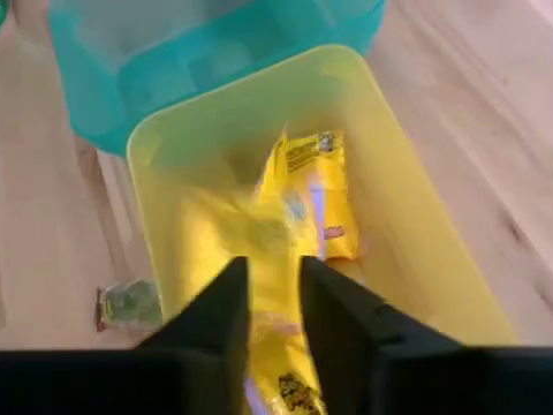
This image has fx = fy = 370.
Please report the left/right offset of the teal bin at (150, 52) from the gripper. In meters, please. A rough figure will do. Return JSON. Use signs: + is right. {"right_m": -0.09}
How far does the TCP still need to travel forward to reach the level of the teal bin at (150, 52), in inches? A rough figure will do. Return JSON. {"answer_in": 9}
